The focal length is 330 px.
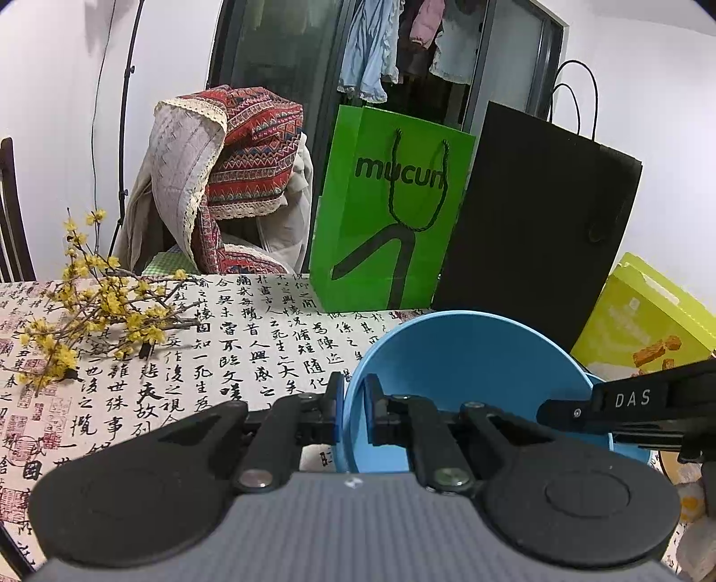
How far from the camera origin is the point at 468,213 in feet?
1.491

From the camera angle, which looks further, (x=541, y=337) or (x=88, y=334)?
(x=88, y=334)

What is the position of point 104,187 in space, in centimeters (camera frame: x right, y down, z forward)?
(-121.8, -53.9, 122.6)

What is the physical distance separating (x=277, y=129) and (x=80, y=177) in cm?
115.7

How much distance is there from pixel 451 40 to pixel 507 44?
0.604 metres

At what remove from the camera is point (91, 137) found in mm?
1098

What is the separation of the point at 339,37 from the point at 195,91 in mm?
847

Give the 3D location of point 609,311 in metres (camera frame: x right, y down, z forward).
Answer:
(0.403, 0.021, 0.418)

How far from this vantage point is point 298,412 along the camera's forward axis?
9.5 centimetres

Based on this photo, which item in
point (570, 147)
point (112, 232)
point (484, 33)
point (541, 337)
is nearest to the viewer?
point (541, 337)

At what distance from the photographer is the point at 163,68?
3.624ft

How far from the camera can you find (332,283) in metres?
0.456

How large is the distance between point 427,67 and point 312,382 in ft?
9.925

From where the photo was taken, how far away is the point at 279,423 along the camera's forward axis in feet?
0.271

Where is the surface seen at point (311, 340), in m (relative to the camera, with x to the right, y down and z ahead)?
(-0.055, 0.052, 0.415)

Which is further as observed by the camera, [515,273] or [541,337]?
[515,273]

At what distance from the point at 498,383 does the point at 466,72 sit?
306.9 cm

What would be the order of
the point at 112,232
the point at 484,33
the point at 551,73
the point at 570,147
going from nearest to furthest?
the point at 570,147 → the point at 112,232 → the point at 484,33 → the point at 551,73

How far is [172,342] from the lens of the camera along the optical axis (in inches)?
13.92

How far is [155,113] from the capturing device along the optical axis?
0.796m

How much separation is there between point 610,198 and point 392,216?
1.082 feet

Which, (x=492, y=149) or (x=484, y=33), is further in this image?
(x=484, y=33)

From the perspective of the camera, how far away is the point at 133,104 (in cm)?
109.1
